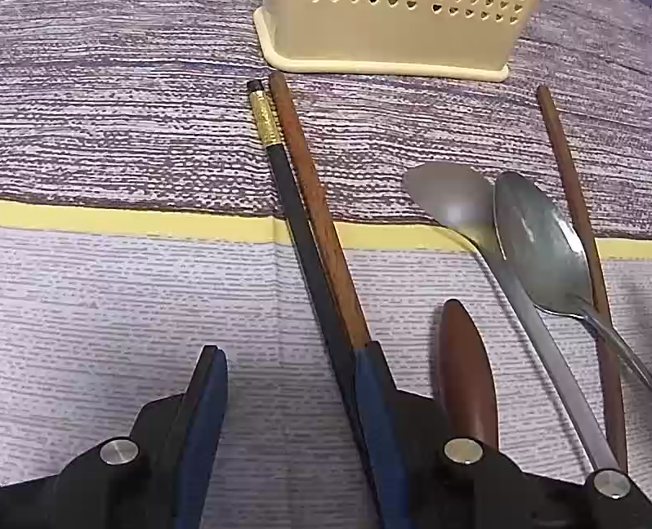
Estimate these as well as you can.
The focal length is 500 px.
The distance from the camera to point (524,140) is 21.9 cm.
The extra depth of point (27,118) over point (285,463) is 5.1 cm.
From the lens, point (124,17) is about 22.3 cm away.
Point (353,285) lies at roughly 15.2 cm from the camera.
Point (461,525) lies at roughly 6.6 cm from the camera.
The z-distance from the camera to point (413,193) is 18.1 cm.
Between point (285,463) and point (353,285), the distance is 5.8 cm.
